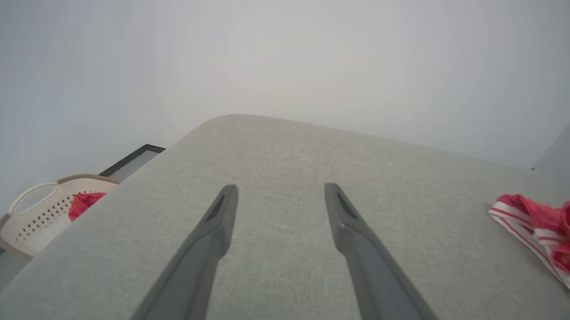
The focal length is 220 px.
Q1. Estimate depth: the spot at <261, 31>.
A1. Seen from the camera, the spot at <261, 31> lies at a depth of 59.7 cm.

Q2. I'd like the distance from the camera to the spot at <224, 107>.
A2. Looking through the camera, the spot at <224, 107> is about 75.8 cm away.

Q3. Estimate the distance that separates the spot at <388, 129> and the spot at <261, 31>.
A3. The distance separating the spot at <388, 129> and the spot at <261, 31> is roughly 46.0 cm.

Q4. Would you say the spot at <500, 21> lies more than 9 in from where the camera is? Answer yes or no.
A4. Yes

